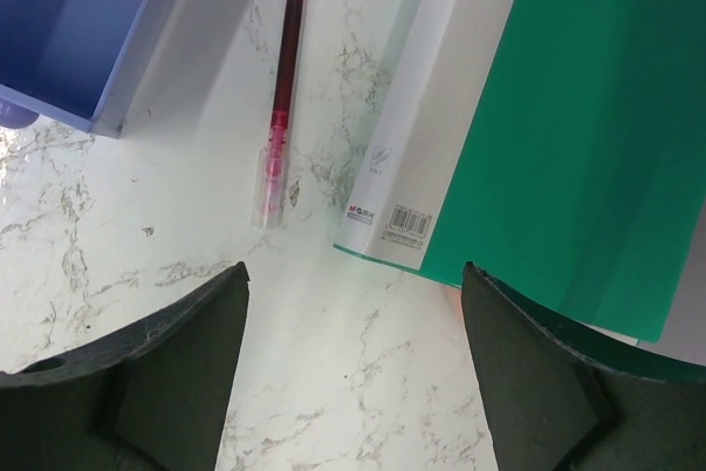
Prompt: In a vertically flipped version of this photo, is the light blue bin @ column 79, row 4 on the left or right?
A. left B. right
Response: A

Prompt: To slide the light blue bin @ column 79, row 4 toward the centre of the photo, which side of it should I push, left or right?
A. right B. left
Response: B

